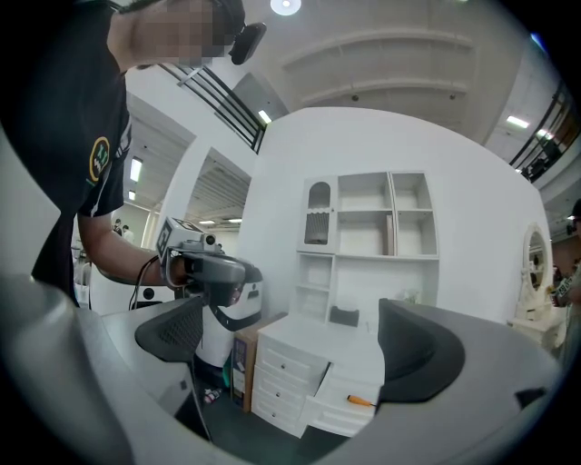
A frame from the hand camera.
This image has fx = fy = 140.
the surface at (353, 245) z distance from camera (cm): 113.7
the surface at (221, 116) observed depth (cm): 167.6
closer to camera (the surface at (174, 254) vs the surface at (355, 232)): surface at (174, 254)
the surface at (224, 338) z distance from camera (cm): 77.7
